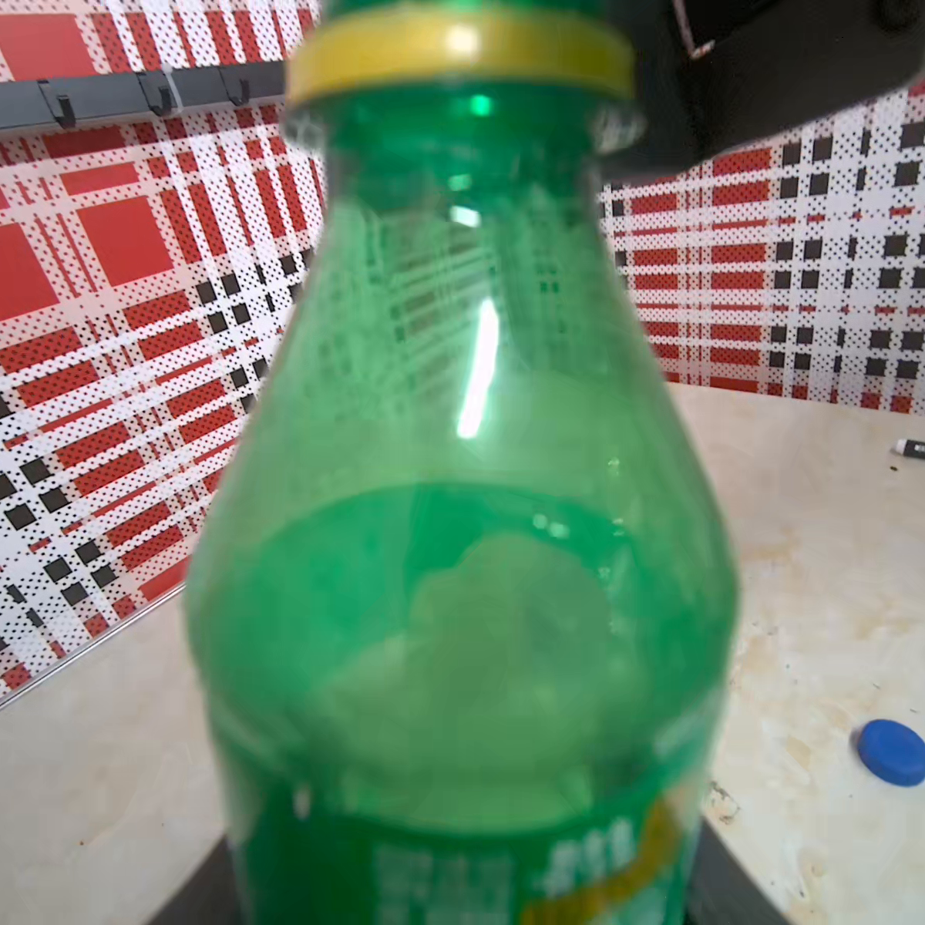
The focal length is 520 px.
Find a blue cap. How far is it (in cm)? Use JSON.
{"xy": [892, 749], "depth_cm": 30.8}
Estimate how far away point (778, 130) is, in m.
0.108
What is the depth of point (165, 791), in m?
0.393
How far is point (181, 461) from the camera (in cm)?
63.2
